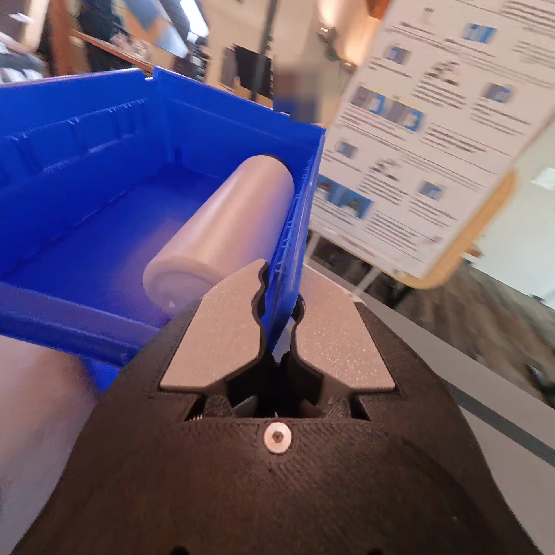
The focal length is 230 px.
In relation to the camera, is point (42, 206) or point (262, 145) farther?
point (262, 145)

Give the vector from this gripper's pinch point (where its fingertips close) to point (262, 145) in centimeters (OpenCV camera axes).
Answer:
(-1.7, -16.4, 15.9)

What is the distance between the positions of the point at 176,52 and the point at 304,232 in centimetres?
82.3

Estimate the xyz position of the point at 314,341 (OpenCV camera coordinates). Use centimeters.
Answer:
(1.2, 2.1, 7.8)

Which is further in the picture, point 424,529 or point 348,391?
point 348,391

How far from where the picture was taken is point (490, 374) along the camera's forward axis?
568 millimetres

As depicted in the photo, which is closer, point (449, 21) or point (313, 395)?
point (313, 395)

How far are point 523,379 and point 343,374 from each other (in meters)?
2.81

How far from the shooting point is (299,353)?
0.240 ft

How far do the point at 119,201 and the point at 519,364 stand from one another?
301.2 cm

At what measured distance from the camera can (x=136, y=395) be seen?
61 mm

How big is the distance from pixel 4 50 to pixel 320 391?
42.65 inches

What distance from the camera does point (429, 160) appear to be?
1.250ft

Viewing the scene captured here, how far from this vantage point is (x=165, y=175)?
0.31 metres

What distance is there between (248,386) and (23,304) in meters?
0.12

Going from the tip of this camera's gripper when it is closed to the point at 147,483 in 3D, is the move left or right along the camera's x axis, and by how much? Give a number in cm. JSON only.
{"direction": "left", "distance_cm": 2.2}

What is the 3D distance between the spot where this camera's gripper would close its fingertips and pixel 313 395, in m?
0.09

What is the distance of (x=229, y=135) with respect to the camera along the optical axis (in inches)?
11.87

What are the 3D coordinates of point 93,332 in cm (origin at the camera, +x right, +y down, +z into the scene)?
(-8.7, 2.6, 11.0)

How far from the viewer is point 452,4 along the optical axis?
1.129 feet

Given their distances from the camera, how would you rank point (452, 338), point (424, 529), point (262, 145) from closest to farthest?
1. point (424, 529)
2. point (262, 145)
3. point (452, 338)

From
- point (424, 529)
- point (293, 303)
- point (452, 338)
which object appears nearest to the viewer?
point (424, 529)

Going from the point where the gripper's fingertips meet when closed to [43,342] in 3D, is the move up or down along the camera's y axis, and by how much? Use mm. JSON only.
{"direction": "down", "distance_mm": 43}

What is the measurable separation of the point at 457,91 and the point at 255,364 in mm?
506

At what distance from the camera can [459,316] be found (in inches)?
93.34

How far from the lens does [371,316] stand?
0.291 ft

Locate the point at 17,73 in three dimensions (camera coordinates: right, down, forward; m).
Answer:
(-0.590, -0.463, 0.528)
